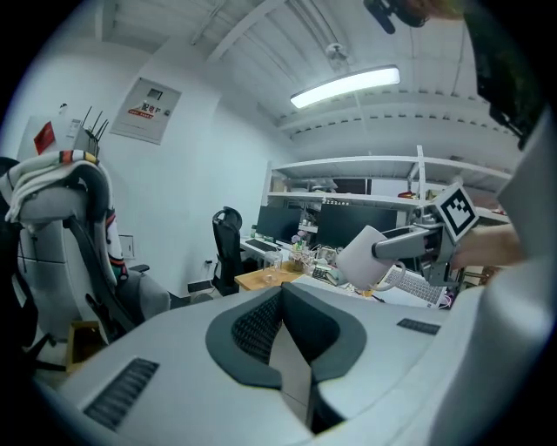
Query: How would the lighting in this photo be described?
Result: Bright indoor lighting
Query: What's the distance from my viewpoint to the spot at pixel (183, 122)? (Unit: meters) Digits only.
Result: 0.88
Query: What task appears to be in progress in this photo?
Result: Handling a pale mug-like object with a gripper
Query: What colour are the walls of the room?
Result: The walls of the room are white.
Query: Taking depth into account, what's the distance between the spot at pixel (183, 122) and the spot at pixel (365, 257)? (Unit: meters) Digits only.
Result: 1.59
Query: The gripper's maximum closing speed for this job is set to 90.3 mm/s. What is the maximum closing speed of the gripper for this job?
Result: The maximum closing speed of the gripper is 90.3 mm/s.
